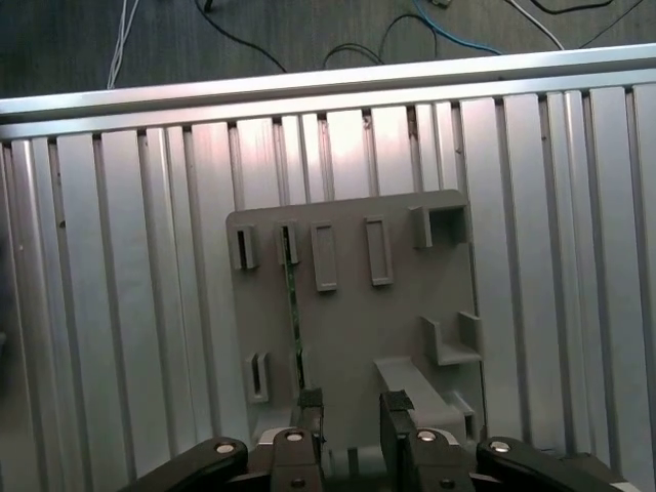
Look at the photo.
In camera coordinates, the grey holder plate at 349,337 has a depth of 35.4 centimetres.
In camera coordinates, the spot at pixel 425,93 has a depth of 35.9 centimetres.
In camera coordinates, the ribbed aluminium table at 123,306 has a depth of 35.7 centimetres.
In camera coordinates, the spot at pixel 261,198 has a depth of 35.9 centimetres.
In camera coordinates, the spot at pixel 118,50 has a depth of 118.1 centimetres.
In camera coordinates, the spot at pixel 37,344 has a depth of 35.6 centimetres.
